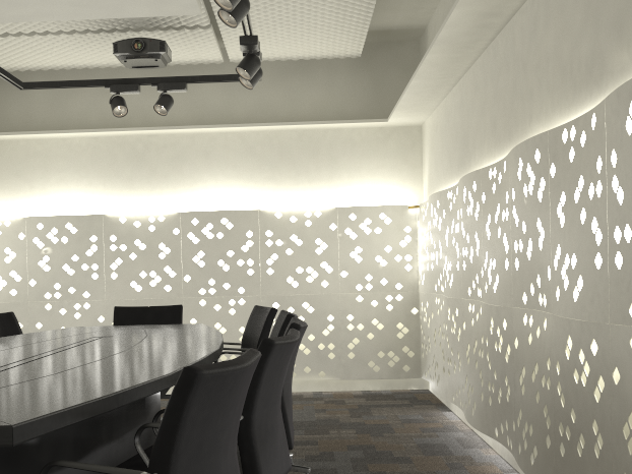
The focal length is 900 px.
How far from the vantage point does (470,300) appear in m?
4.88

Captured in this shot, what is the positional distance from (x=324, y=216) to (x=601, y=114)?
418 centimetres

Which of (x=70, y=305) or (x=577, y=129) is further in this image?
(x=70, y=305)

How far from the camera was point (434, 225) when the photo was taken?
5970mm

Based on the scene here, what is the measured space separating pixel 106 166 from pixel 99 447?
177 inches

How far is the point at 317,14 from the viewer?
5609 millimetres

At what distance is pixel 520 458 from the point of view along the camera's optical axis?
145 inches

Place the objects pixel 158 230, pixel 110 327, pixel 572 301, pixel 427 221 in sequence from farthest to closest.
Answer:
pixel 158 230 > pixel 427 221 > pixel 110 327 > pixel 572 301

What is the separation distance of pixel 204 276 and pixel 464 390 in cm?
253

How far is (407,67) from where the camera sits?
23.1ft

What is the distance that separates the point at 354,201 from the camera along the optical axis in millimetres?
6985

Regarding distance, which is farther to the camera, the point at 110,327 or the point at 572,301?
the point at 110,327

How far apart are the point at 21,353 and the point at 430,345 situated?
4025mm

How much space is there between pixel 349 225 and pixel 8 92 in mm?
2846

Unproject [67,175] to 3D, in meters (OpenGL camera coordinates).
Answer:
(-1.94, 0.48, -6.95)

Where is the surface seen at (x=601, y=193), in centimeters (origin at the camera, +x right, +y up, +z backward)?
(84, 13, -273)

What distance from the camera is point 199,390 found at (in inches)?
69.0

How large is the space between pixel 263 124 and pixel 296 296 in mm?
1306

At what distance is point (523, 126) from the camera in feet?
12.8

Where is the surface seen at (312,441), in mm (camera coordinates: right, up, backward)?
(-19, -1119, -4877)

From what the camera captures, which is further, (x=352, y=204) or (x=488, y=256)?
(x=352, y=204)

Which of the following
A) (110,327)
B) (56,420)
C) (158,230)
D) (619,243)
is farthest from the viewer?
(158,230)

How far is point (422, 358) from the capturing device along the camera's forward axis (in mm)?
6760
